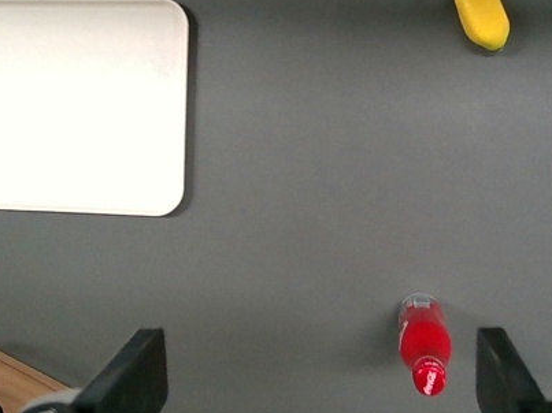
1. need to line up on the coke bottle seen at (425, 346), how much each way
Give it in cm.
Move 8.0 cm right and 16.8 cm down.
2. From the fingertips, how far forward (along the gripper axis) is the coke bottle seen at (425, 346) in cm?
32.1 cm forward.
